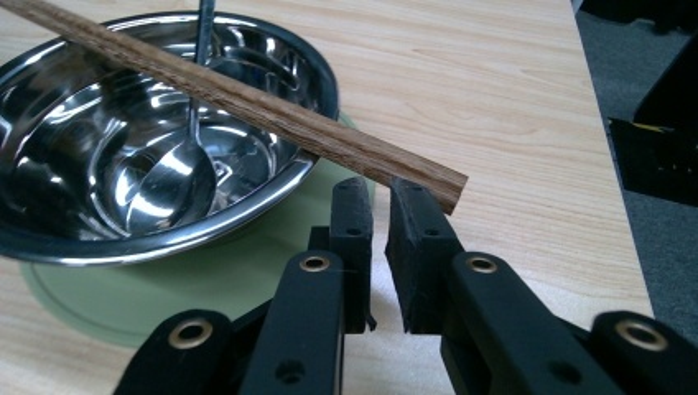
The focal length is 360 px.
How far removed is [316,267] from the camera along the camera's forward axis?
0.074 m

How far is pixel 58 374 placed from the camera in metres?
0.122

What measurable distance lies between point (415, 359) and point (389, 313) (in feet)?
0.062

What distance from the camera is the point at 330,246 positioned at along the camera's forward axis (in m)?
0.078

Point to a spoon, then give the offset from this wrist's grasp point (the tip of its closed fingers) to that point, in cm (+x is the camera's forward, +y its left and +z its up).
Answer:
[165, 186], offset (3.9, 8.7, 1.3)

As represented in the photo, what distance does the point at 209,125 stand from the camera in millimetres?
180

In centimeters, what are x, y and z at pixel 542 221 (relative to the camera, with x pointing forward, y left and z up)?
(16.9, -9.3, -1.1)

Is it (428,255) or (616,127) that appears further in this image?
(616,127)

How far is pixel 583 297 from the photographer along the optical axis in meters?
0.147

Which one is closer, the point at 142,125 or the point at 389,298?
the point at 389,298

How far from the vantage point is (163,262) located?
14.3cm

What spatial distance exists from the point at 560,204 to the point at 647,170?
4.059 ft

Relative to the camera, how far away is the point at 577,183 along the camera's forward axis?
18.5 cm

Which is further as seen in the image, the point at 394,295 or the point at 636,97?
the point at 636,97

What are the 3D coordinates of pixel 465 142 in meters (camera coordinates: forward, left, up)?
(0.199, -0.066, 0.031)

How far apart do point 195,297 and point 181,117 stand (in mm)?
93

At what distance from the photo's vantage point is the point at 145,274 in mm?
140

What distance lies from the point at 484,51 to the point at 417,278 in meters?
0.234
